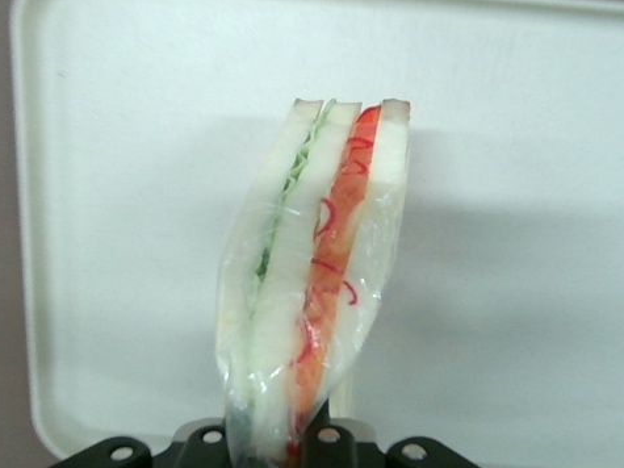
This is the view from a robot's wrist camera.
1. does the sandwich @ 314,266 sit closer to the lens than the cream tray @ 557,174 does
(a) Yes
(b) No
(a)
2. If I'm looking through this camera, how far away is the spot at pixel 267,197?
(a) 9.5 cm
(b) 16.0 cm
(b)
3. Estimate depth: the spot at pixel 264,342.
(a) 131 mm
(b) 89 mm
(a)
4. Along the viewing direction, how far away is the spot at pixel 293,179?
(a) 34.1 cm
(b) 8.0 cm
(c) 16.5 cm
(c)
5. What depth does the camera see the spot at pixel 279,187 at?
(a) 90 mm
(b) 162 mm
(b)
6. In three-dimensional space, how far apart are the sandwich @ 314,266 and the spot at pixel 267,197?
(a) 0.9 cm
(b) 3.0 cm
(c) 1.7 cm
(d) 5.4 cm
(b)
